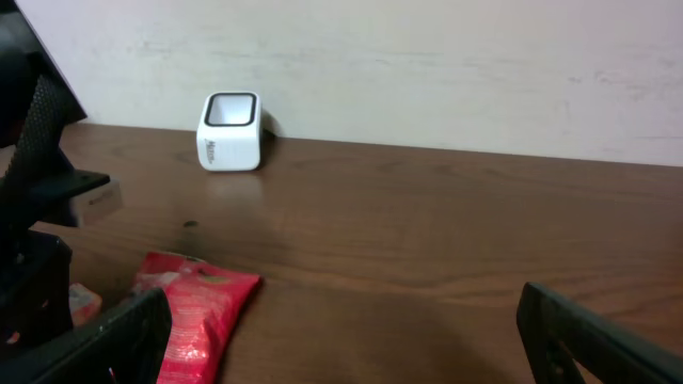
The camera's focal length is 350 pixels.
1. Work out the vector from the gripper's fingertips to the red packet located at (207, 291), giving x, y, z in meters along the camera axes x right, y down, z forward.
(-0.101, 0.044, 0.173)
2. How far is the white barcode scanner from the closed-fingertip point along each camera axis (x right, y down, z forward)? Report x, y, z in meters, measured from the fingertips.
(-0.151, -0.116, 0.384)
